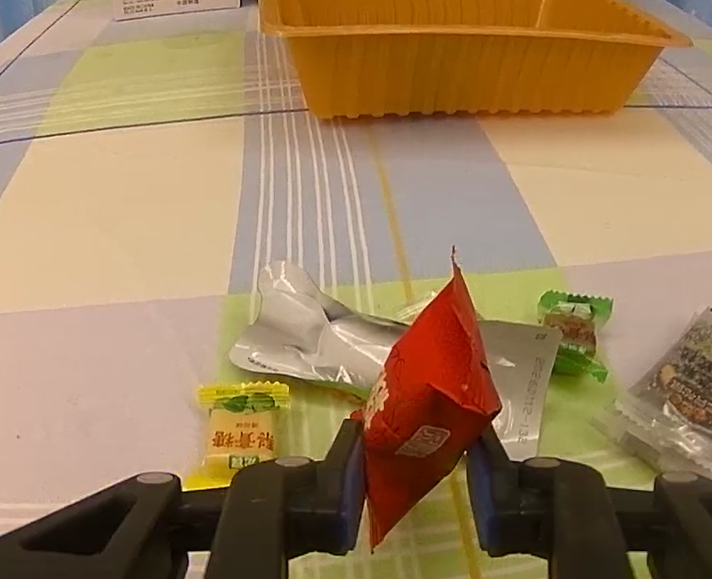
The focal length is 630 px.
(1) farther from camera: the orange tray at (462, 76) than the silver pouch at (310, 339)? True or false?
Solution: true
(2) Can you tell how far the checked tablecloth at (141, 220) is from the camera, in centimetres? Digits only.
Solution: 30.8
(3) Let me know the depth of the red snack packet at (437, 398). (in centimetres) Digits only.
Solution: 12.9
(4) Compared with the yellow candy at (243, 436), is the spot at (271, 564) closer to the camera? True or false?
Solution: true
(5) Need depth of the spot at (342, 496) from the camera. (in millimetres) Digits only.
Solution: 97
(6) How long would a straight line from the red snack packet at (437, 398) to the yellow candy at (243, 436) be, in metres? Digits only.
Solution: 0.089
